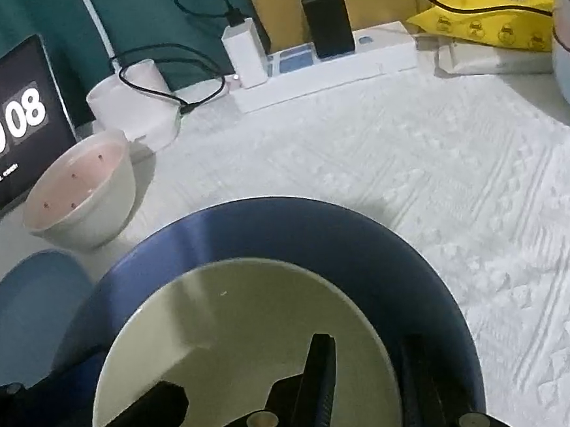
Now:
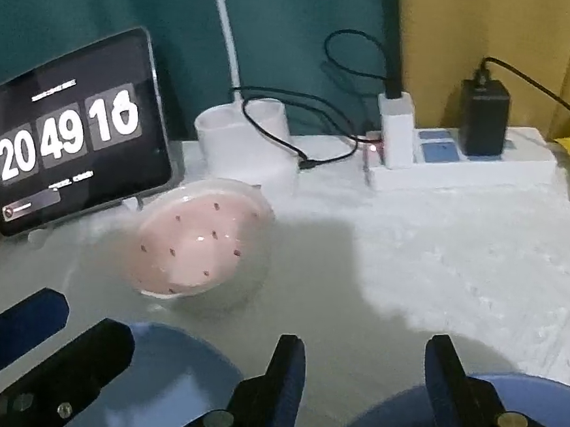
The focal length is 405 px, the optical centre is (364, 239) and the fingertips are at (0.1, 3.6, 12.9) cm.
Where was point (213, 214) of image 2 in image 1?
[98, 164]
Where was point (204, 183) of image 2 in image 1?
[86, 141]
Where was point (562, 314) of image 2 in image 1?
[415, 174]
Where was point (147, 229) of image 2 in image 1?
[48, 190]
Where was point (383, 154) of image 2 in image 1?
[240, 77]
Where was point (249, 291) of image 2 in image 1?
[127, 219]
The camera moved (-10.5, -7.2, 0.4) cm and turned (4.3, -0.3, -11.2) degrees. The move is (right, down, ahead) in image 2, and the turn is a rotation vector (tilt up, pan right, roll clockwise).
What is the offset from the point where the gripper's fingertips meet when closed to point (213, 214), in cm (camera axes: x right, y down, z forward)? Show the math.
Match in image 1: (98, 164)
Lens distortion: too large to triangulate
Depth ≈ 32.3 cm
Right of the camera ≈ -12.6 cm
Down from the camera ≈ -2.2 cm
Offset = (right, down, depth) - fingertips = (-12.6, -2.2, 32.3) - (0.1, 3.6, 12.9) = (-12.7, -5.8, 19.4) cm
Between the fingers? no
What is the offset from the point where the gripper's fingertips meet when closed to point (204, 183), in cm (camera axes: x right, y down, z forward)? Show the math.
Match in image 1: (86, 141)
Lens distortion: too large to triangulate
Depth ≈ 31.4 cm
Right of the camera ≈ -13.2 cm
Down from the camera ≈ -4.7 cm
Offset = (right, down, depth) - fingertips = (-13.2, -4.7, 31.4) - (0.1, 3.6, 12.9) = (-13.3, -8.3, 18.5) cm
Between the fingers? no
